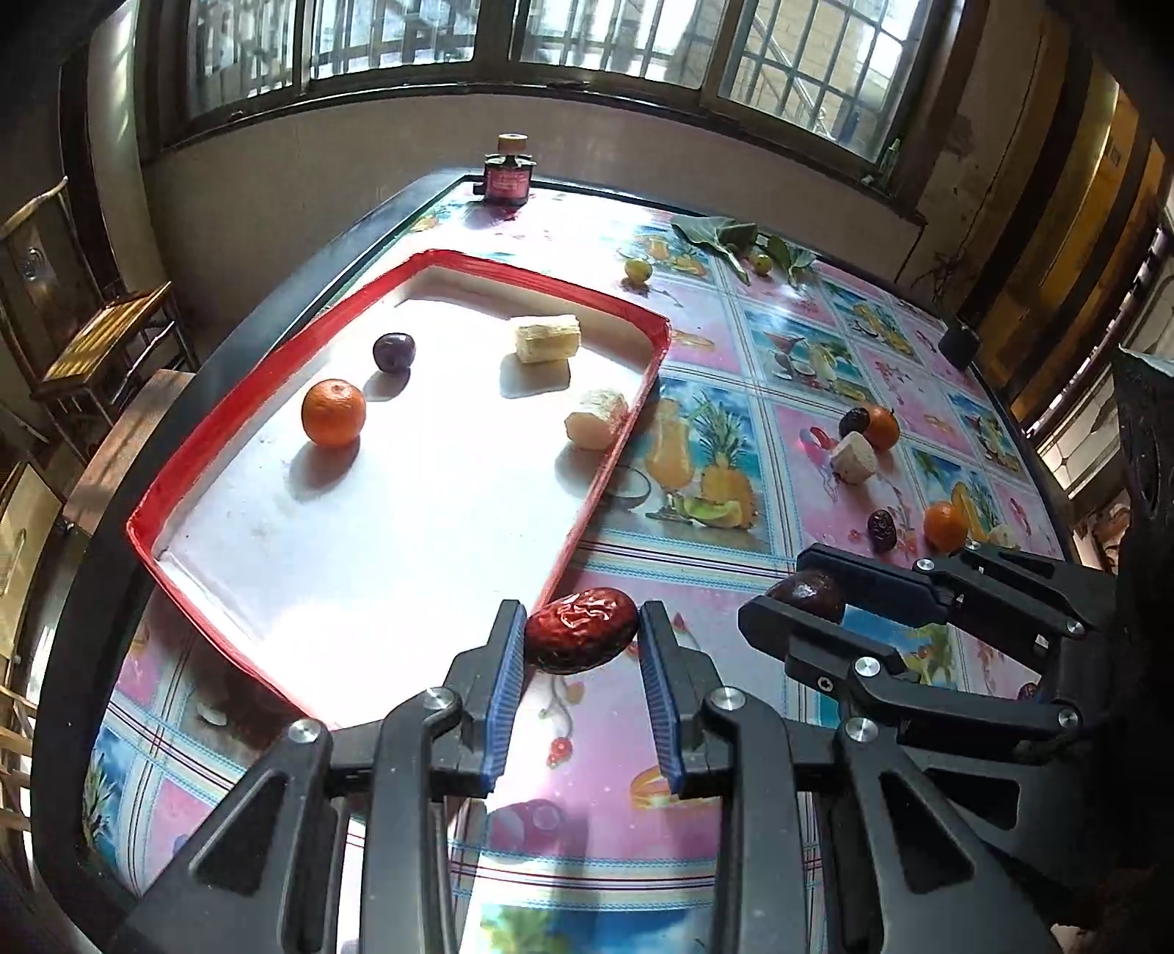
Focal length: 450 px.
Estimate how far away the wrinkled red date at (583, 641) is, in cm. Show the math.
Real span ≈ 2.0 cm
Opposite edges: (569, 596), (592, 667)
Apparent span = √((592 − 569)² + (667 − 596)²) = 75 px
Depth = focal length × real span / apparent span = 450 × 2.0 / 75 = 12.0 cm
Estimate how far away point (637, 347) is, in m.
0.293
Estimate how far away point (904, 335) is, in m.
0.447
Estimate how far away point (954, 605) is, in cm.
10.9
